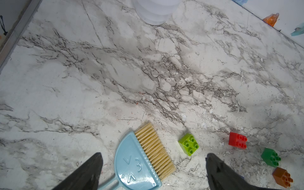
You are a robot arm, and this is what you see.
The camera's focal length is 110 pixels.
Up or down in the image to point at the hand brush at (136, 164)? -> down
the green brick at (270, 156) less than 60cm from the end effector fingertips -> yes
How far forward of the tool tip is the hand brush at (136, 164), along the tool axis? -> 7.2cm
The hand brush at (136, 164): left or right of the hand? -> left
